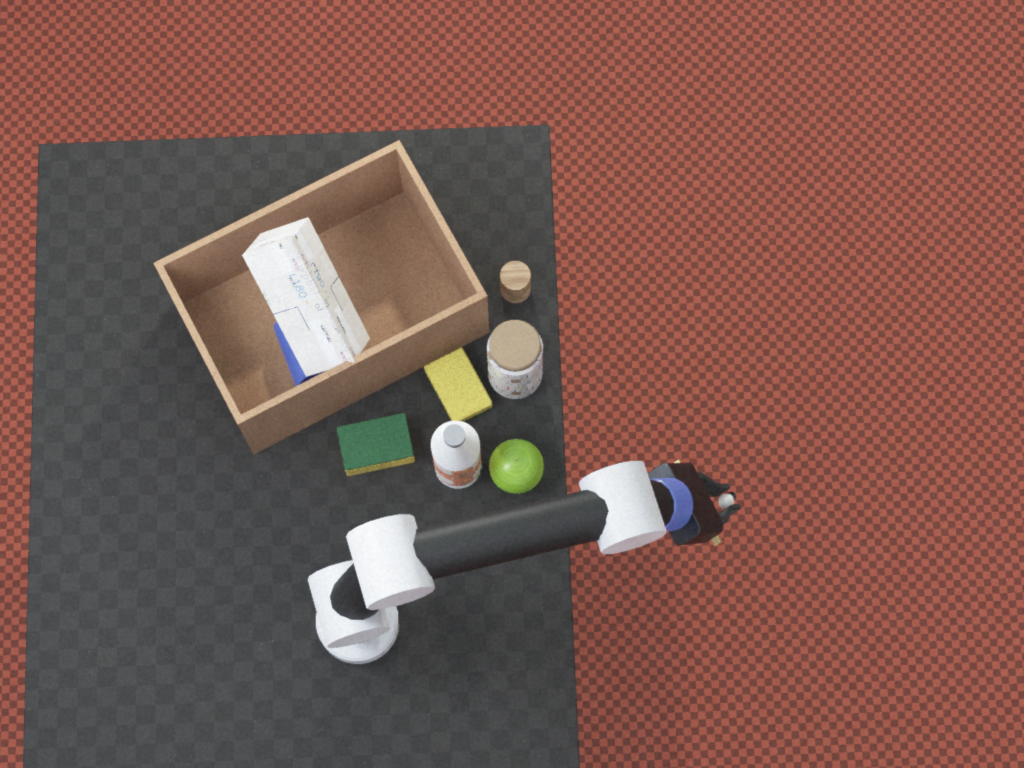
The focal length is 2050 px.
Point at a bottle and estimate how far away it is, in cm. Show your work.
Position in the image: (456, 454)
Edges: (433, 458), (479, 450)
Size in pixels = sqrt((479 - 433)**2 + (458 - 450)**2) = 47 px
Real size ~ 6.4 cm
Distance from the camera = focal length * real size / size in pixels = 2050 * 6.4 / 47 = 279.1 cm
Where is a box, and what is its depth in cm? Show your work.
Position in the image: (306, 296)
Edges: (272, 230), (340, 363)
Size in pixels = sqrt((340 - 272)**2 + (363 - 230)**2) = 149 px
Real size ~ 20.2 cm
Distance from the camera = focal length * real size / size in pixels = 2050 * 20.2 / 149 = 277.9 cm
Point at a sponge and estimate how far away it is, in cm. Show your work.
Position in the image: (375, 444)
Edges: (341, 451), (409, 437)
Size in pixels = sqrt((409 - 341)**2 + (451 - 437)**2) = 69 px
Real size ~ 9.8 cm
Distance from the camera = focal length * real size / size in pixels = 2050 * 9.8 / 69 = 291.2 cm
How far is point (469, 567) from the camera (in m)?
2.520
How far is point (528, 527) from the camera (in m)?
2.523
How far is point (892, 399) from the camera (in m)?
3.830
